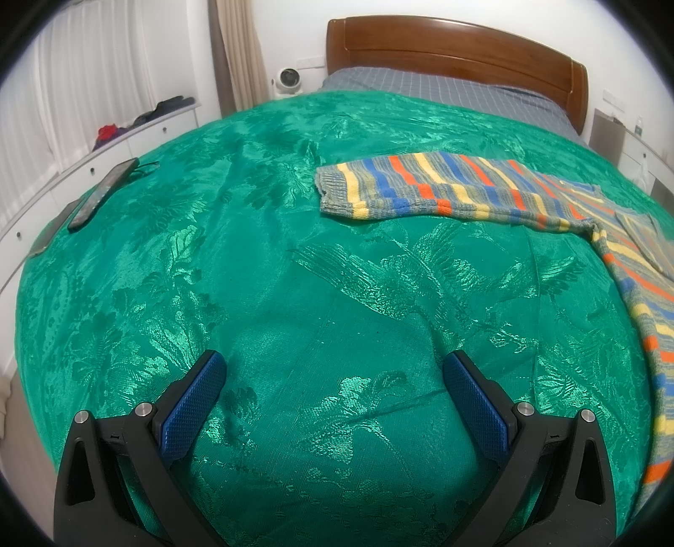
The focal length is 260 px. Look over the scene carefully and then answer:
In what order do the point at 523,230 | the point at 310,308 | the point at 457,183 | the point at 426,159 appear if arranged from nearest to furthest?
the point at 310,308 → the point at 523,230 → the point at 457,183 → the point at 426,159

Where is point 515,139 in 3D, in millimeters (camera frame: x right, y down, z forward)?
(355, -271, 359)

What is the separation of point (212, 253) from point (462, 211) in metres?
0.16

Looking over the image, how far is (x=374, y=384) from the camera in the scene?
0.09 metres

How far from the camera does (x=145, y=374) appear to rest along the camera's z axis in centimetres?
8.5

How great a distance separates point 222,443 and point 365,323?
0.07 metres

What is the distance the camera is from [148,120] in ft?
4.06

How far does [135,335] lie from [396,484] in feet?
0.42

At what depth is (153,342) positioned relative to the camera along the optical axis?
97 mm

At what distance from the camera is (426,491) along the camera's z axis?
0.06 meters

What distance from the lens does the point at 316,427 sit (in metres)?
0.08

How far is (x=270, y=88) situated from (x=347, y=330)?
2204mm

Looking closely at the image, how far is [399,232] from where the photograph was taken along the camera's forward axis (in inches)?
5.56

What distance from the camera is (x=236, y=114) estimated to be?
0.54 meters

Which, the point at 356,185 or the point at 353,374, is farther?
the point at 356,185

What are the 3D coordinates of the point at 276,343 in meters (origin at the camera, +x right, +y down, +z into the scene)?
(-0.023, 0.027, 0.103)

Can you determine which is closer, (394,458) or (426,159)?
(394,458)
